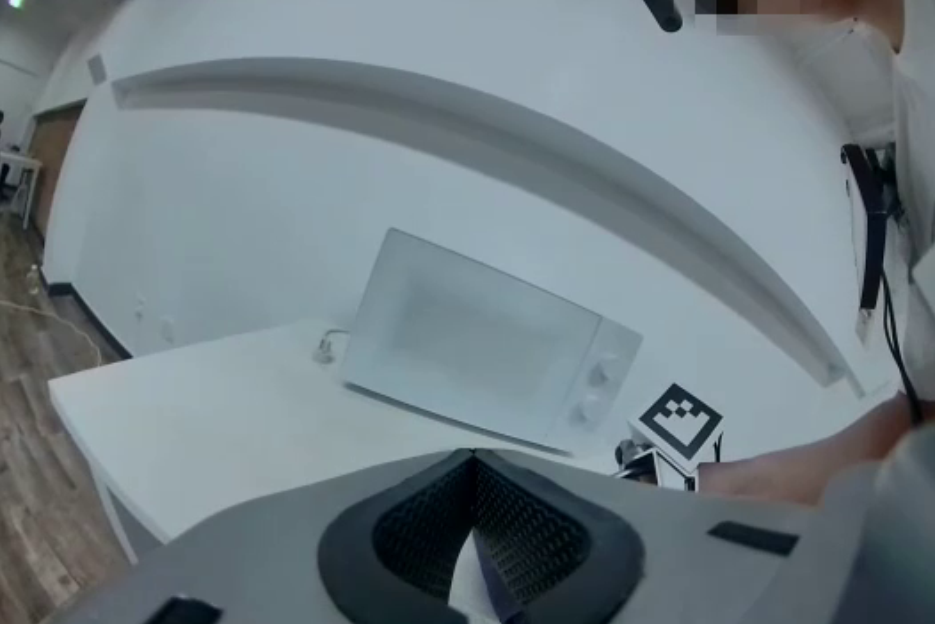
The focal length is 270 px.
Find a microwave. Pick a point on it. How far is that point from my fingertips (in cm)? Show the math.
Where the fingertips would meet: pixel (489, 442), depth: about 11.0 cm
Microwave: pixel (479, 336), depth: about 39.5 cm
Ahead = object depth - fingertip depth = 39.5 - 11.0 = 28.5 cm
Right of the fingertips: about 0.3 cm
Down from the fingertips: about -2.7 cm
Straight-line distance = sqrt(ahead^2 + right^2 + down^2) = sqrt(28.5^2 + 0.3^2 + (-2.7)^2) = 28.6 cm
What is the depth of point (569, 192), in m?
0.772
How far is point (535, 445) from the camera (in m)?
0.450
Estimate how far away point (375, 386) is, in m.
0.393
